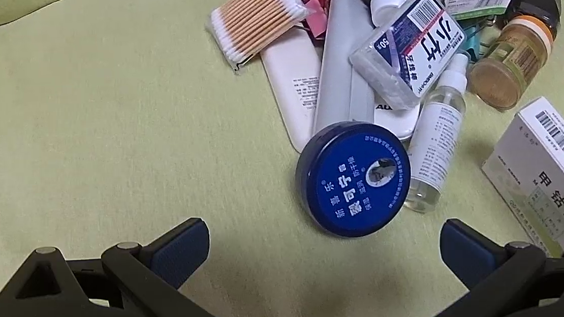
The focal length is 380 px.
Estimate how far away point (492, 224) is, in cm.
23.2
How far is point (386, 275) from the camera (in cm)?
21.5
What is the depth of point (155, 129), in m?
0.268
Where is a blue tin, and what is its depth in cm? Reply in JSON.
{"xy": [353, 179], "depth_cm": 20.9}
